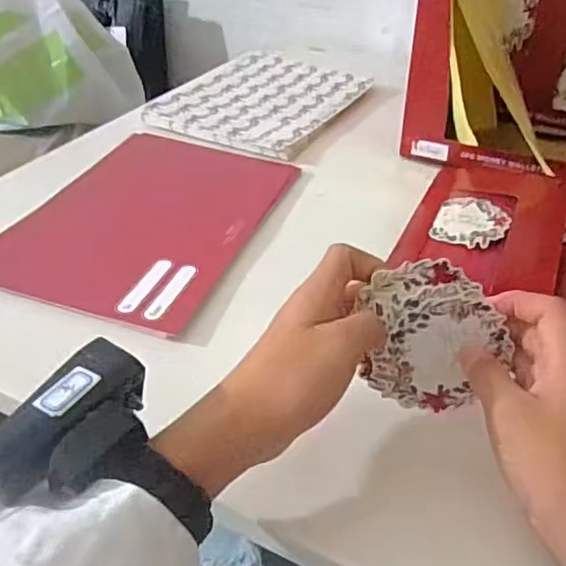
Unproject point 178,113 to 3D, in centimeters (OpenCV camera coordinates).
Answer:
(-11.2, -18.1, 65.2)

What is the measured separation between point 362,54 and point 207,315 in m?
0.636

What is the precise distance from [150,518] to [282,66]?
0.688m

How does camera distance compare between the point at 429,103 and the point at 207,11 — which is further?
the point at 207,11

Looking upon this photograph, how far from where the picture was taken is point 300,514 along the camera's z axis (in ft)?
1.011

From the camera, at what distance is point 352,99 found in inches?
28.65

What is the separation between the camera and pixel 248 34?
0.986 meters

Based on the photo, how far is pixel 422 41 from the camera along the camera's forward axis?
557mm

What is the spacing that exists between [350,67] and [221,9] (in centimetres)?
24.1

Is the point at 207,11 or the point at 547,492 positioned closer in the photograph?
the point at 547,492

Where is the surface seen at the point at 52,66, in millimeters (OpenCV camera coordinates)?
(-314, -295, 829)

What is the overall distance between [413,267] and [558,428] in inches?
3.93

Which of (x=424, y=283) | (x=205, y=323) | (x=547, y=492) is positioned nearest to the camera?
(x=547, y=492)

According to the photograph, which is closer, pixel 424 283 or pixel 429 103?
pixel 424 283

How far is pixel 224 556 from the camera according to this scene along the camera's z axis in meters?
0.352

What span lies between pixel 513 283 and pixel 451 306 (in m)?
0.142

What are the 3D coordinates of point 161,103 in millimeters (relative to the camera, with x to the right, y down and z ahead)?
(-135, -199, 673)

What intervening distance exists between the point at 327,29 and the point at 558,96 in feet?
1.270

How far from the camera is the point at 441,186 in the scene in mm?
551

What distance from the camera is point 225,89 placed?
725mm

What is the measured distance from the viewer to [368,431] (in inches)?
13.38

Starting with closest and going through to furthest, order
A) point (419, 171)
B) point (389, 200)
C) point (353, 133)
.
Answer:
point (389, 200) → point (419, 171) → point (353, 133)

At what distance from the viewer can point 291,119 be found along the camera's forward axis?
664 mm
